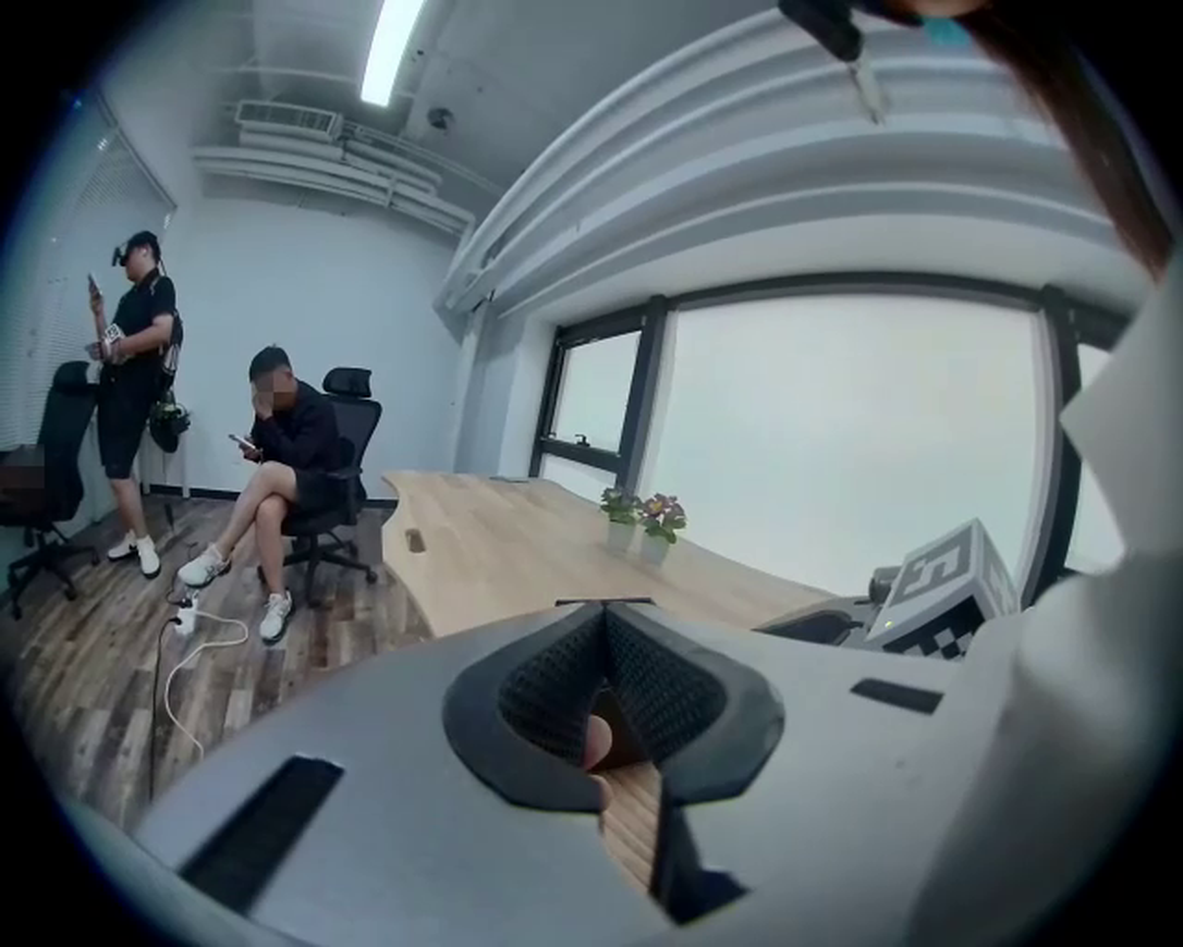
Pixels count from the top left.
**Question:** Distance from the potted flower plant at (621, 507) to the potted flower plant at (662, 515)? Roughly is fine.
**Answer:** Around 9cm.

